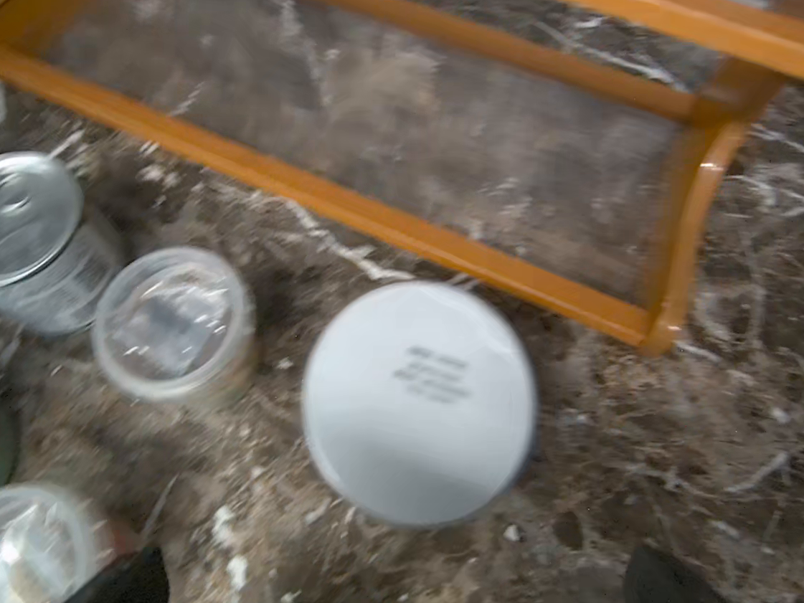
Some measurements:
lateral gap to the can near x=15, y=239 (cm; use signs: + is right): -18.9
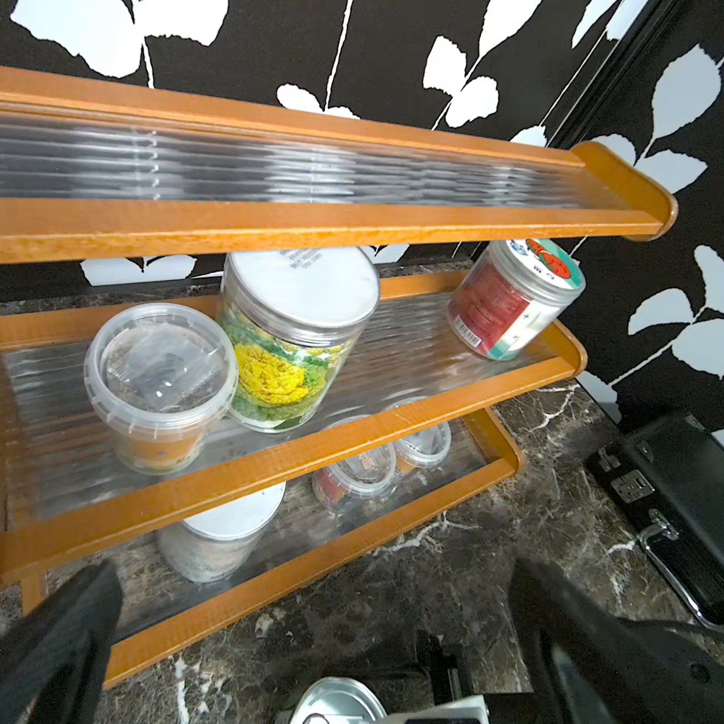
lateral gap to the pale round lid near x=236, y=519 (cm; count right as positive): -5.1
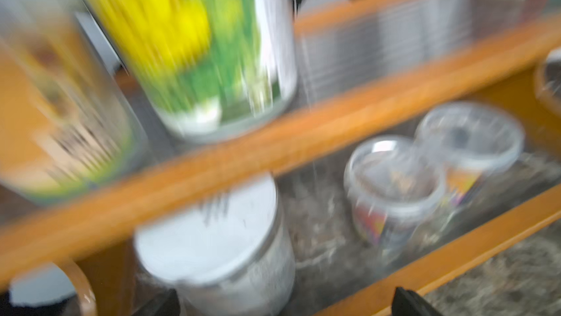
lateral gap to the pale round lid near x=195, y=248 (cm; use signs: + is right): -4.4
